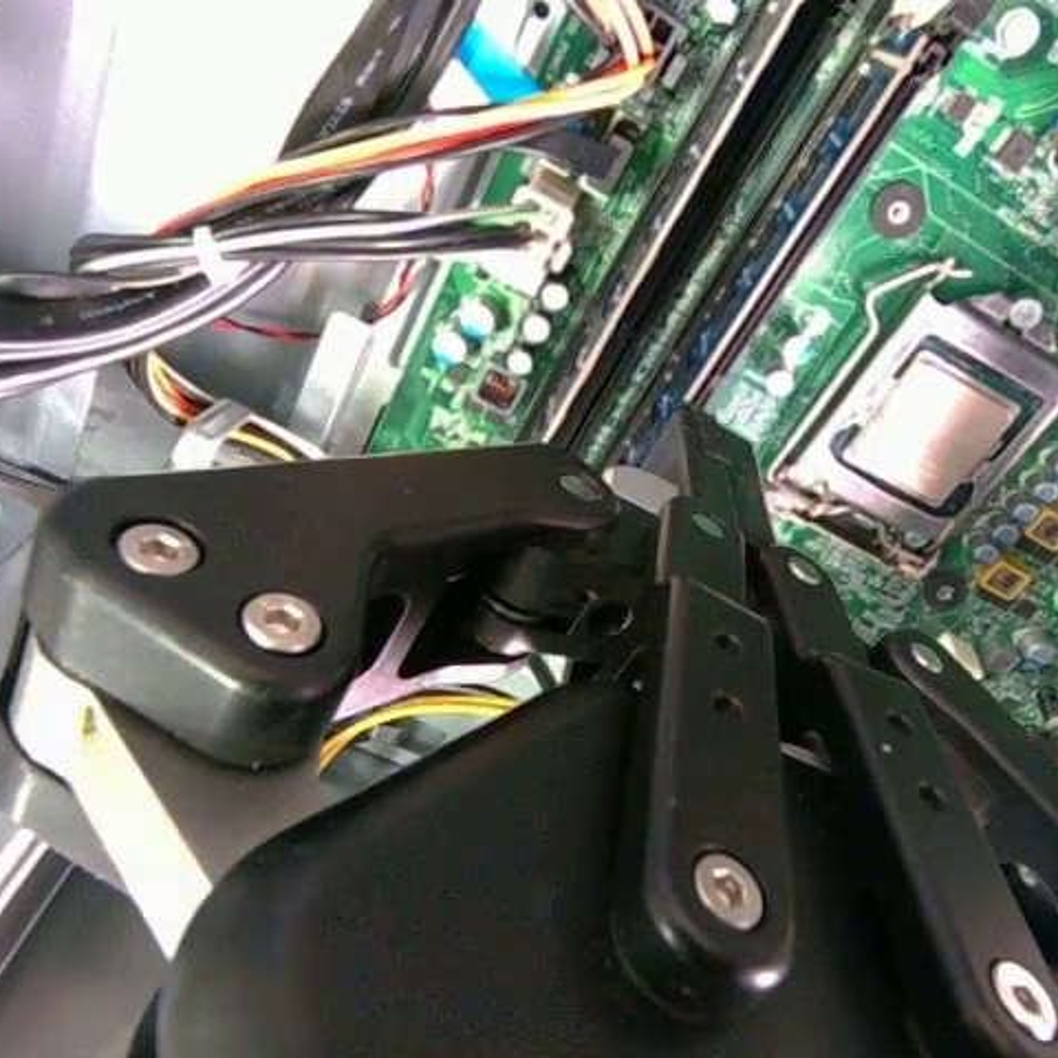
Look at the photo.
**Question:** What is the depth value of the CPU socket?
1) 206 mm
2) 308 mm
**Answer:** 1

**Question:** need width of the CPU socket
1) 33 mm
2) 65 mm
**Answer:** 2

